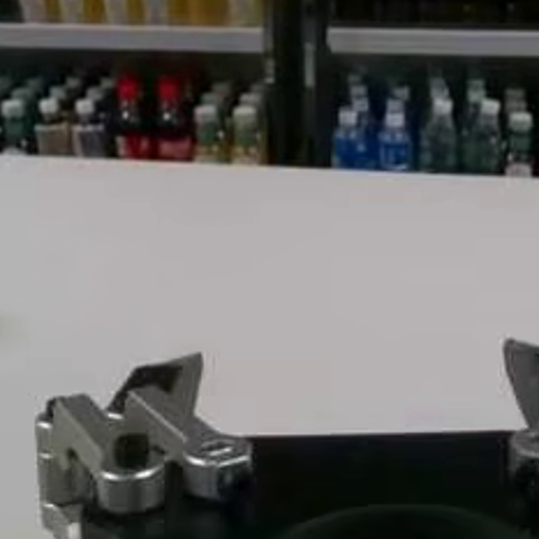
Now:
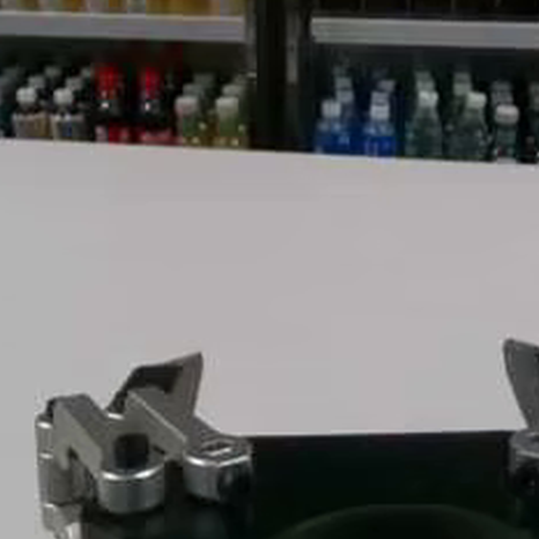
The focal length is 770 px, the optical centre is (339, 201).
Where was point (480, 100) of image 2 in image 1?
[494, 107]
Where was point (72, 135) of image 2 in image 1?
[94, 146]
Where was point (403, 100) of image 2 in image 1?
[418, 108]
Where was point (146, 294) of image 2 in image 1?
[182, 307]
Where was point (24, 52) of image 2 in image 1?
[46, 63]
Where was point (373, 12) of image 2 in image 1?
[388, 22]
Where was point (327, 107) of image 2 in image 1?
[343, 115]
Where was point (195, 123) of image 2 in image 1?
[214, 132]
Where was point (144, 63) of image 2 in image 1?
[163, 73]
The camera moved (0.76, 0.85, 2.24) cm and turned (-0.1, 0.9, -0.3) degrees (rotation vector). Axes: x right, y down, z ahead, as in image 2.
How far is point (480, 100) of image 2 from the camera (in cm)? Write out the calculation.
Match in image 1: (494, 107)
Lens distortion: small
With the camera's turn undone = (494, 107) rotated by (0.1, -0.9, 0.3) degrees = (482, 107)
Disparity in y = 107 - 100 = 7 px, too small to triangulate
Depth ≈ 129.0 cm
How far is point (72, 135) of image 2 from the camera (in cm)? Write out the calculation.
Match in image 1: (94, 146)
Lens distortion: small
With the camera's turn undone = (94, 146) rotated by (0.1, -0.9, 0.3) degrees = (81, 143)
Disparity in x = 81 - 72 = 9 px, too small to triangulate
Depth ≈ 135.5 cm
